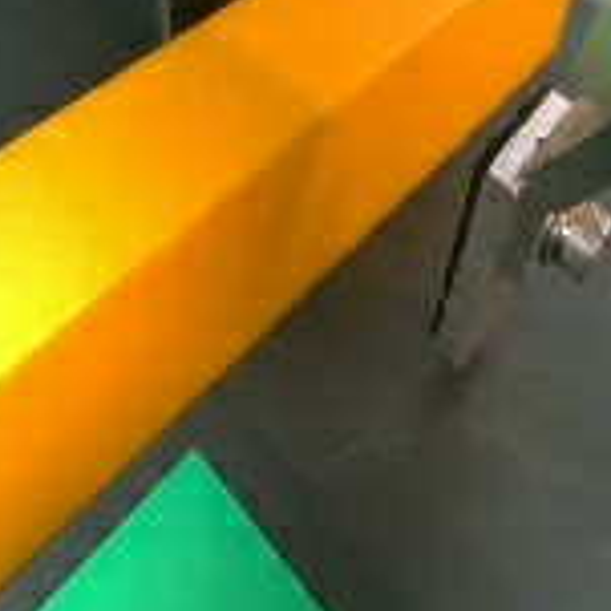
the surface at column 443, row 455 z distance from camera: 12.9 centimeters
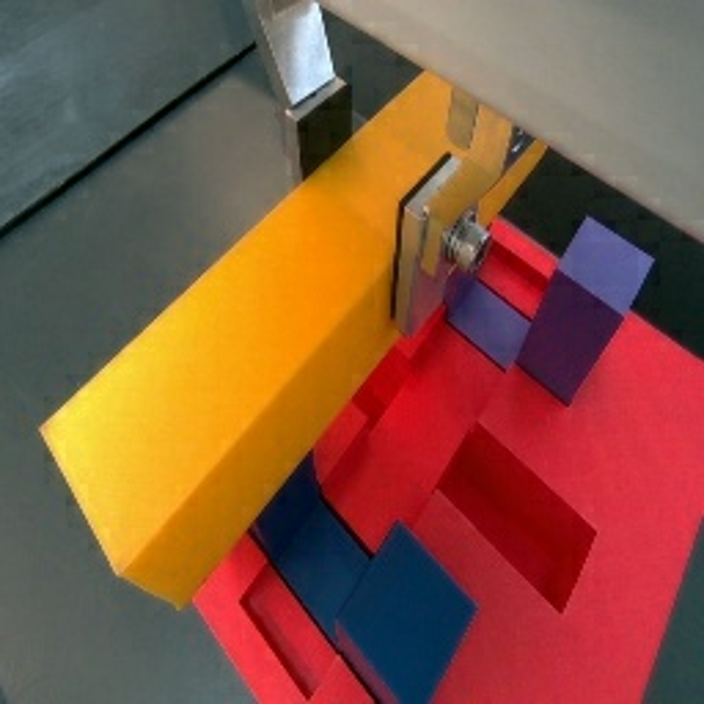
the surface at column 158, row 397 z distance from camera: 9.9 centimeters
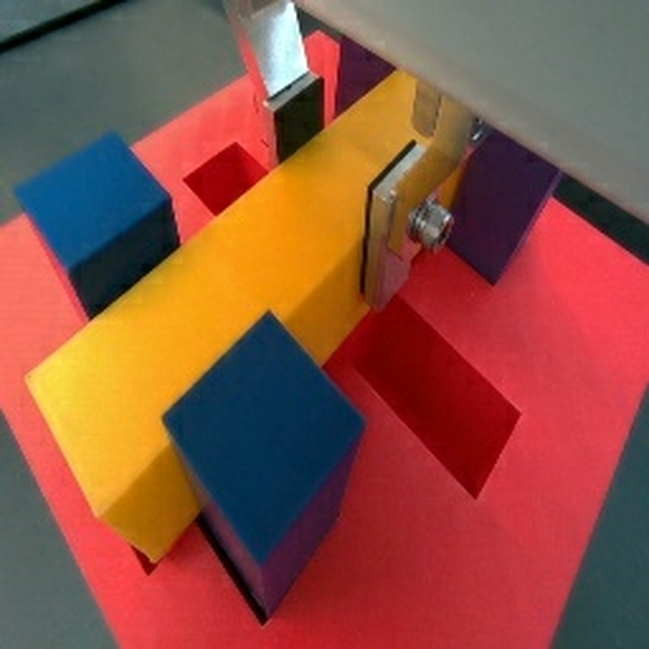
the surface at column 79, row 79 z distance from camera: 31.1 centimeters
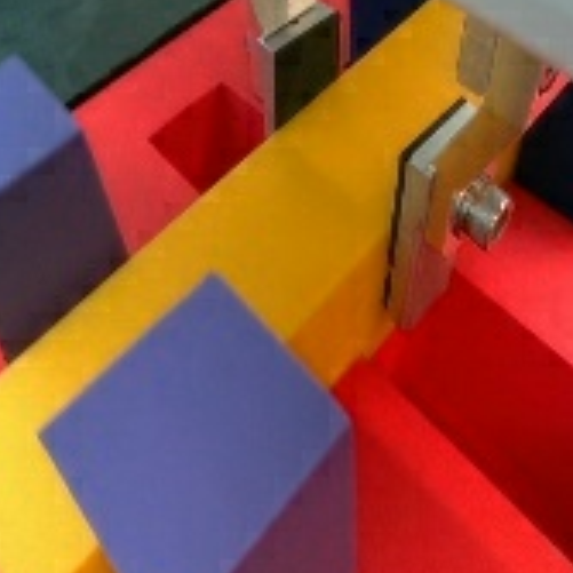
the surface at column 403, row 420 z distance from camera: 12.9 centimeters
